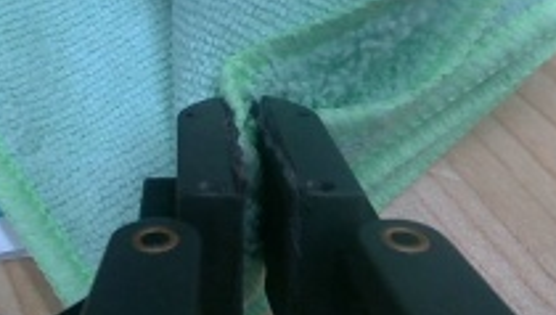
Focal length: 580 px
Operator: From this vantage point, how far off is the spot at pixel <303, 250>, in inches?
Robot: 3.0 inches
Operator: Depth of the spot at pixel <329, 107> from the viewer, in inches?
Robot: 4.1 inches
Operator: 2 inches: is the spot at pixel <181, 51> farther than that from the camera? Yes or no?
Robot: Yes
Operator: Tell me the distance from the camera to the spot at pixel <334, 292>. Report lengths in inches.
Robot: 3.1 inches
Operator: distance camera the spot at pixel <292, 295>
Report lengths in inches.
Robot: 3.1 inches
